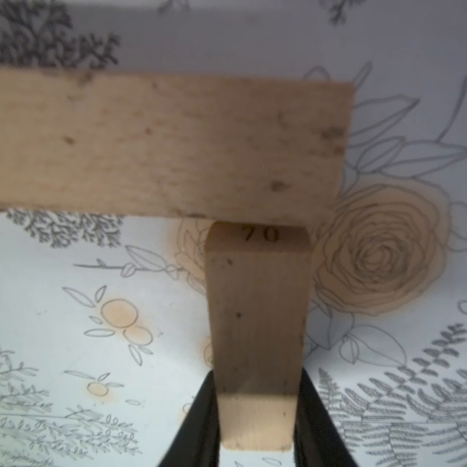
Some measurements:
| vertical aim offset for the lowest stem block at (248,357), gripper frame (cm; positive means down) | -2.6 |
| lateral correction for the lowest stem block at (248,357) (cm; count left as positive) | 0.2 |
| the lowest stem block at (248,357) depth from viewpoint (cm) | 7.4 |
